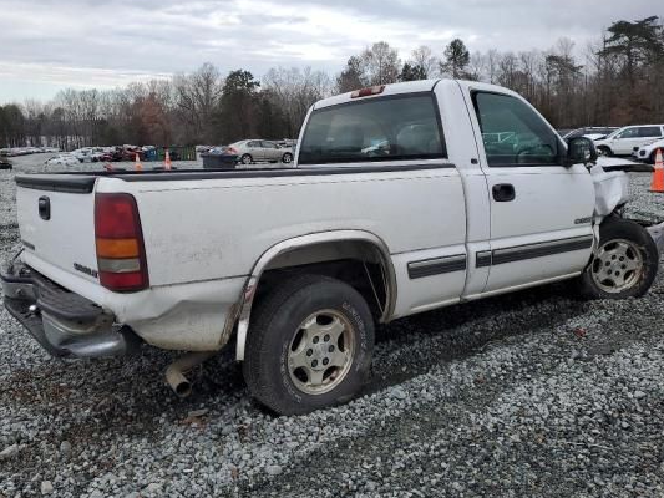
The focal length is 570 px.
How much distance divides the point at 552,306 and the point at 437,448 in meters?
2.70

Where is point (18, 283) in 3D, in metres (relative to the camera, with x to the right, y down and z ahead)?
(-1.90, 0.21, 3.48)

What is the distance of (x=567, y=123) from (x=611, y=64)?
755 cm

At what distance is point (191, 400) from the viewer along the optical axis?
352 centimetres

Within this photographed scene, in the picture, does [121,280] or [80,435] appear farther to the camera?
[80,435]

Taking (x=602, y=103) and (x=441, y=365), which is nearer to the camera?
(x=441, y=365)

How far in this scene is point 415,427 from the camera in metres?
3.14

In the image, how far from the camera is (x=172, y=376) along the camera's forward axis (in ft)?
10.3

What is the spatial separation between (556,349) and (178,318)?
279cm

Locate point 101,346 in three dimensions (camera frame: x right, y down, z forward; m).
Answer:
(-1.10, 0.47, 2.74)

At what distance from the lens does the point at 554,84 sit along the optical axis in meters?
69.7

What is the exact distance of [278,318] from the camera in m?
3.07

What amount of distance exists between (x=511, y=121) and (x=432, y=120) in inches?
27.9

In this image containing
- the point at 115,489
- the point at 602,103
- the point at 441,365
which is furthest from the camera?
the point at 602,103

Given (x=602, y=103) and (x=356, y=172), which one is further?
(x=602, y=103)

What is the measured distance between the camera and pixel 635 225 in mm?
5052

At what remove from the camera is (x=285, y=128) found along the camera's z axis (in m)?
72.7

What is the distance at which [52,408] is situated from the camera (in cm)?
343

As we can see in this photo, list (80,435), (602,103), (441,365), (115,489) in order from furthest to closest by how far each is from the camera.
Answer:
(602,103) > (441,365) > (80,435) > (115,489)

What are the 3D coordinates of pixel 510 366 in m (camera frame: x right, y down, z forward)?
(1.21, 0.80, 3.90)

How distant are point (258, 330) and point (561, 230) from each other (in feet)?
8.59

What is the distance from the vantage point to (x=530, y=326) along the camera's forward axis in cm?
468

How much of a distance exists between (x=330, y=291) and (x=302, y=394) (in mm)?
596
